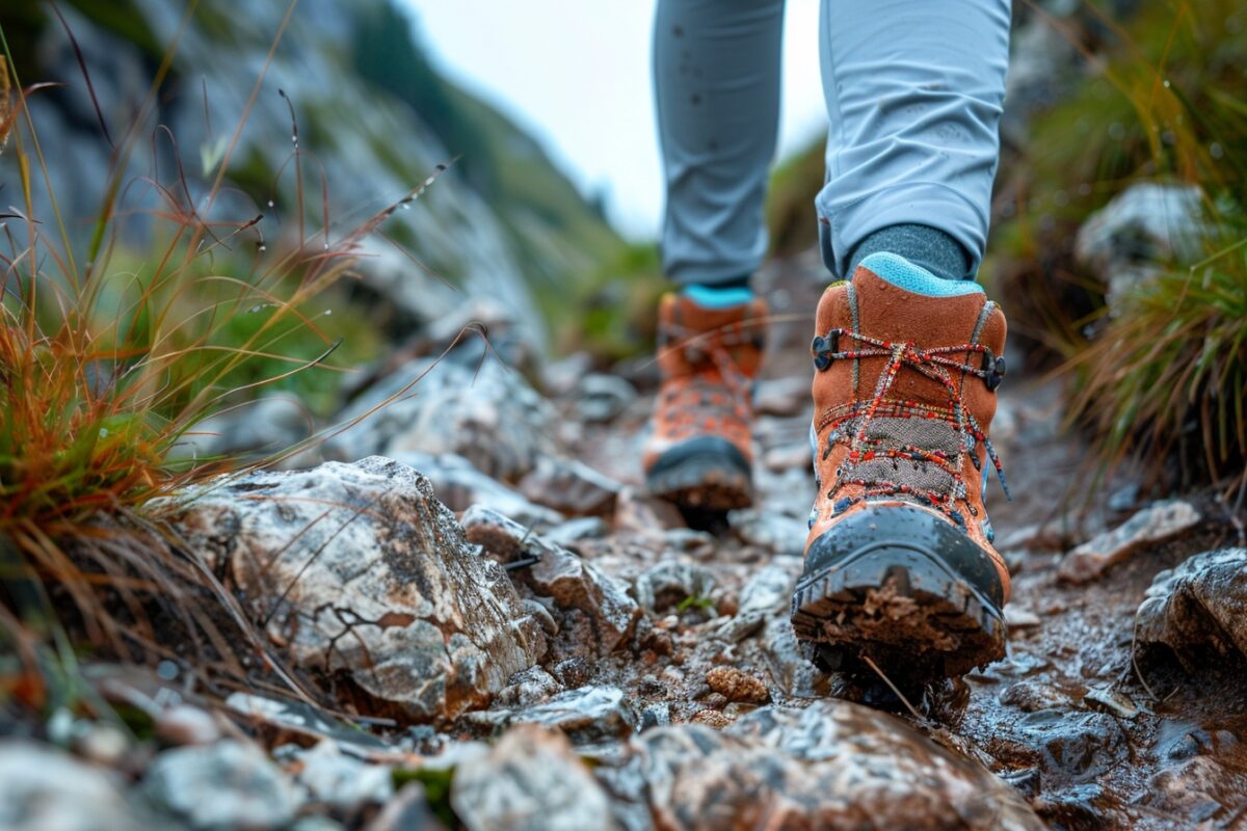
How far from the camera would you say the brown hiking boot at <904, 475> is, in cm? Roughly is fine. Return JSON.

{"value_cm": 66}

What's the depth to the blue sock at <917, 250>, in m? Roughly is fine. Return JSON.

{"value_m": 0.68}

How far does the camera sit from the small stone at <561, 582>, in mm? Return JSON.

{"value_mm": 739}

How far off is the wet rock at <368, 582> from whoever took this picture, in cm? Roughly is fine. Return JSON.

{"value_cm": 60}

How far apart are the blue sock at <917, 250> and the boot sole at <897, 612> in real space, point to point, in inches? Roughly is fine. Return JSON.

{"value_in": 8}

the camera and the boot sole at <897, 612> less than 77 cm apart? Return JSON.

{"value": true}

